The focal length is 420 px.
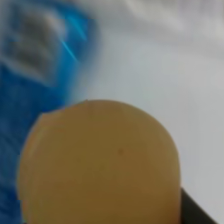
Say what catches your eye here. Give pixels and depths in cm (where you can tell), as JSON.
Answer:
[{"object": "blue box", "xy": [13, 128]}, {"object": "potato", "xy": [101, 191]}, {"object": "white box", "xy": [203, 15], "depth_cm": 25.8}]

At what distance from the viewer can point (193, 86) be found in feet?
0.965

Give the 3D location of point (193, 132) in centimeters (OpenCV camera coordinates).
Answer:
(5.7, 1.4, 29.6)

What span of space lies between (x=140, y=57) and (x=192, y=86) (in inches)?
1.64

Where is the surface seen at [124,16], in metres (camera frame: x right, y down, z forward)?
(0.007, -0.059, 0.265)

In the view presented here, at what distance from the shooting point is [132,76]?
0.979ft

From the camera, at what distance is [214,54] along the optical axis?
287 mm

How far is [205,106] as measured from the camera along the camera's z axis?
0.965ft

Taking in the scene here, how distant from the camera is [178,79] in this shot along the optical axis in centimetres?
29.5

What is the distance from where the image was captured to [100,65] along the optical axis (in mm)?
300

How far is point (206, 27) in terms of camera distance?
259 millimetres

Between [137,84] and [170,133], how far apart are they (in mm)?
42

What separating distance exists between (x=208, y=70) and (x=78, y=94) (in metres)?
0.092

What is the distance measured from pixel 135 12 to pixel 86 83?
0.065m

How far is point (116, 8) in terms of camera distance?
26.5 cm
